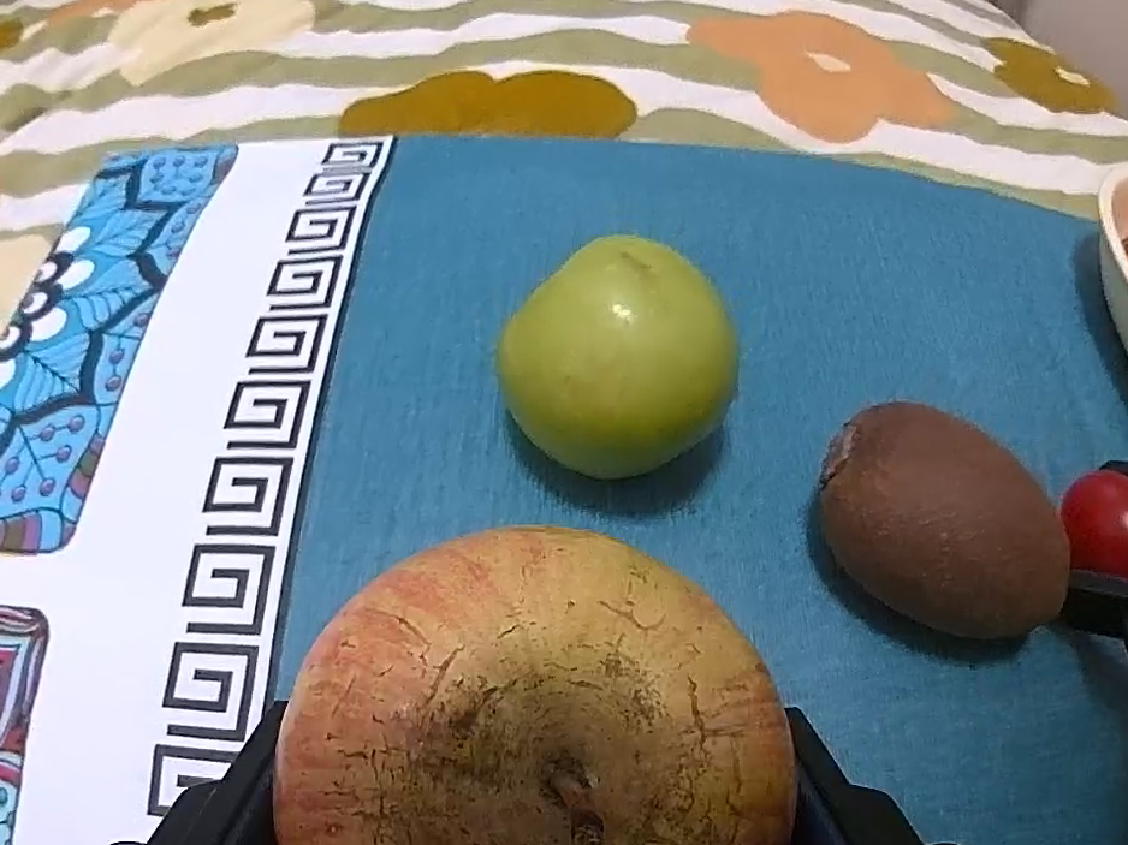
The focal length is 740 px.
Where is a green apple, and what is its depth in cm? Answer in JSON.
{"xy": [613, 369], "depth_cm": 14.2}
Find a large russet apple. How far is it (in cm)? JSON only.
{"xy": [530, 785], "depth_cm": 7.6}
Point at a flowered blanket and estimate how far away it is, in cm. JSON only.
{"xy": [544, 37], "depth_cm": 62.1}
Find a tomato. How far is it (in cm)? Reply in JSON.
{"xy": [1110, 523], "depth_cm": 13.7}
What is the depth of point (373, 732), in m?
0.077
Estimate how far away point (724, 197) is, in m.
0.232
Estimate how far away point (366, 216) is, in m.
0.223
